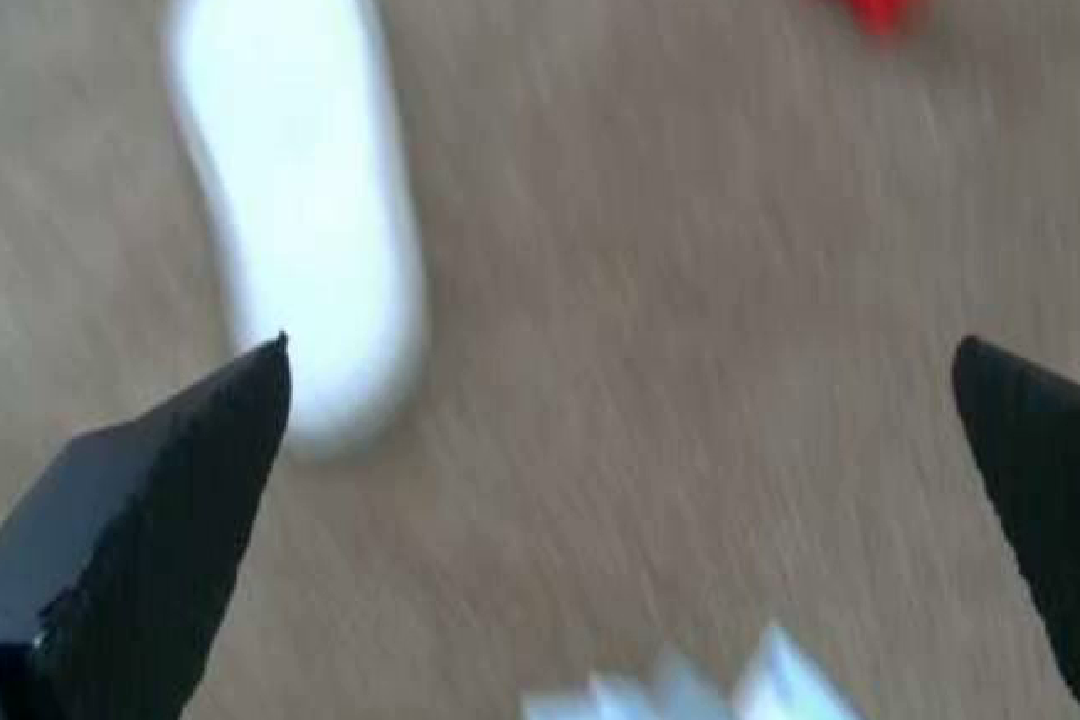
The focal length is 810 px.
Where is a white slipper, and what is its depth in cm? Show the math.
Location: (273, 37)
Edges: (205, 195), (402, 159)
Span in the image = √((402 − 205)² + (195 − 159)²) = 200 px
Real span ≈ 8.4 cm
Depth = focal length × real span / span in the image = 810 × 8.4 / 200 = 34.0 cm
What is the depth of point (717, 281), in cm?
34.5
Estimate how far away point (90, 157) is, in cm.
38.4
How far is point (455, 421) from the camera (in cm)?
31.9
